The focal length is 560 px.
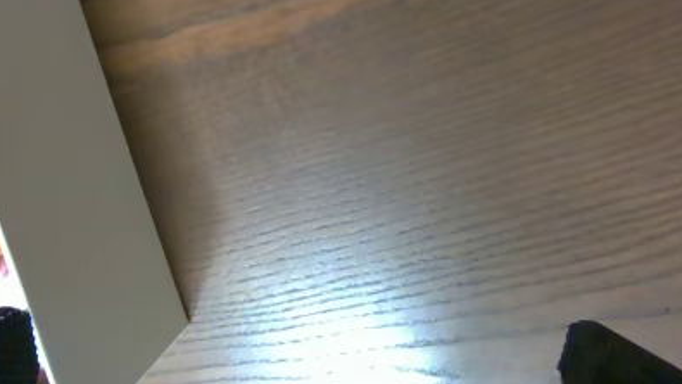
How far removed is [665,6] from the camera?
0.788ft

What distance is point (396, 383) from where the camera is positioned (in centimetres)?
29.2

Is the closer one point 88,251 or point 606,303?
point 88,251

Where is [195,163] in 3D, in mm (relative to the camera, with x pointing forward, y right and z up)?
(281, -74, 15)

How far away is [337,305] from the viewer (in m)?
0.29

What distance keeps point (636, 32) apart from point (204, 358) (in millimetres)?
261

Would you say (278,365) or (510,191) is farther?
(278,365)

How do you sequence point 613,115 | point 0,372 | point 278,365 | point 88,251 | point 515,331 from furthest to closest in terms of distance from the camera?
point 278,365 → point 515,331 → point 613,115 → point 88,251 → point 0,372

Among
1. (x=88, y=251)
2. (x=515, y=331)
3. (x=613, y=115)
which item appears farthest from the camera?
(x=515, y=331)

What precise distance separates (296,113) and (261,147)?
0.03 m

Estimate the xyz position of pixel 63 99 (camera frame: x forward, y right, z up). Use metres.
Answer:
(0.240, -0.125, 0.041)

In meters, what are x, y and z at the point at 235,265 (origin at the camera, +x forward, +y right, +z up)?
(0.290, -0.055, -0.038)

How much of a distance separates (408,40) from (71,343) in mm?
189

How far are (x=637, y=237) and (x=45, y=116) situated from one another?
0.867 feet

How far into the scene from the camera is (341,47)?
26.0cm

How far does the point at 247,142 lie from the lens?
275 mm

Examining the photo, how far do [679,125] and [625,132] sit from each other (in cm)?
2.1

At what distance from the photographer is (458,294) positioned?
0.28 m

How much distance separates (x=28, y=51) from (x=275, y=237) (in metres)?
0.14

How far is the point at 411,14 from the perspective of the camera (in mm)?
253

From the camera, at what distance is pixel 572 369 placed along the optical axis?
9.7 cm

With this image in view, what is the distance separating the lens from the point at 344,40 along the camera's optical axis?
25.9 centimetres

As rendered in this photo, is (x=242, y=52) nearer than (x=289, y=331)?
Yes
